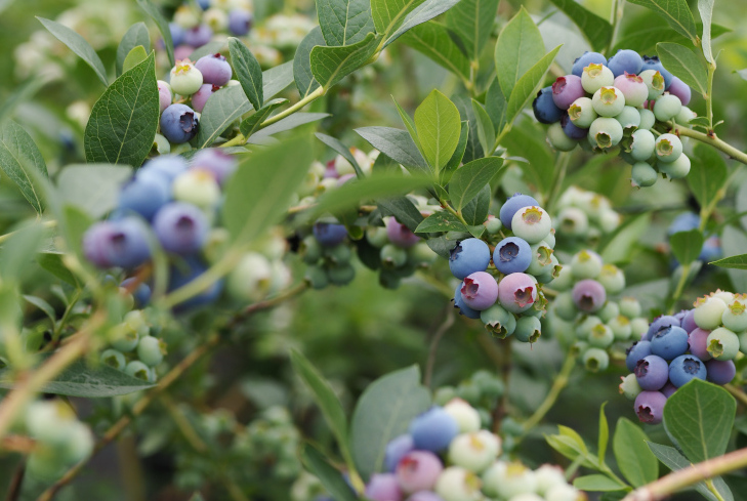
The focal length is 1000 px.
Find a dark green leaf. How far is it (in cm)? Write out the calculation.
Position in the image: (125, 118)
Endpoints: (105, 162), (154, 54)
Size in the image = sqrt((154 - 105)^2 + (162 - 54)^2) = 119 px
Real size: about 4.2 cm
Distance from the camera = focal length * real size / size in the image = 1000 * 4.2 / 119 = 35.3 cm
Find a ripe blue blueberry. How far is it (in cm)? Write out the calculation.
Position in the image: (468, 257)
Endpoints: (451, 269), (487, 245)
Size in the image = sqrt((487 - 451)^2 + (269 - 245)^2) = 43 px
Real size: about 1.5 cm
Distance from the camera = focal length * real size / size in the image = 1000 * 1.5 / 43 = 34.9 cm
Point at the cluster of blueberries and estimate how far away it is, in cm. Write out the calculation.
Position in the image: (620, 113)
Endpoints: (548, 86), (681, 143)
Size in the image = sqrt((681 - 548)^2 + (143 - 86)^2) = 145 px
Real size: about 5.4 cm
Distance from the camera = focal length * real size / size in the image = 1000 * 5.4 / 145 = 37.2 cm
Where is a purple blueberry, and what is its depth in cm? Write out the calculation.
Position in the image: (180, 227)
Endpoints: (156, 214), (204, 241)
Size in the image = sqrt((204 - 156)^2 + (241 - 214)^2) = 55 px
Real size: about 1.4 cm
Distance from the camera = focal length * real size / size in the image = 1000 * 1.4 / 55 = 25.5 cm
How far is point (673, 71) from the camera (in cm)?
38.1
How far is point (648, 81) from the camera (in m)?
0.377
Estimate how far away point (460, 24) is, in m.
0.435
